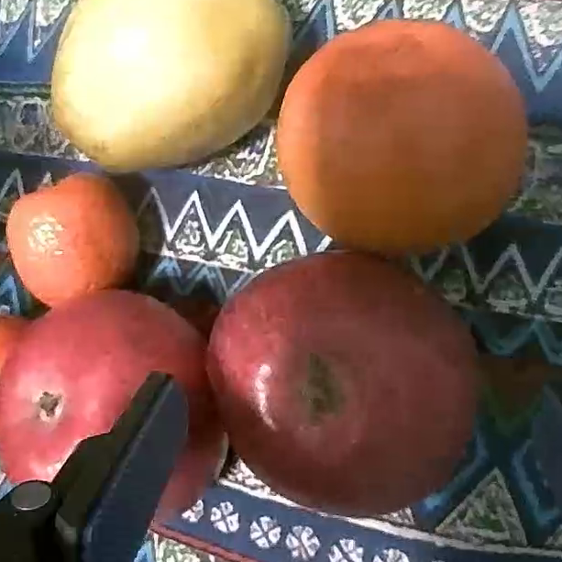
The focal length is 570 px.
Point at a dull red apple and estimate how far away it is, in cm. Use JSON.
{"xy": [342, 373], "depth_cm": 11.6}
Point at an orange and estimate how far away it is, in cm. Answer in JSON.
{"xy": [403, 125], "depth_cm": 12.8}
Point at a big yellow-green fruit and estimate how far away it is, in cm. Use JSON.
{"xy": [169, 62], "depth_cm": 14.2}
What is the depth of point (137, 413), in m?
0.096
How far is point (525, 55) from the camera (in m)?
0.175
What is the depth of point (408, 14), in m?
0.187
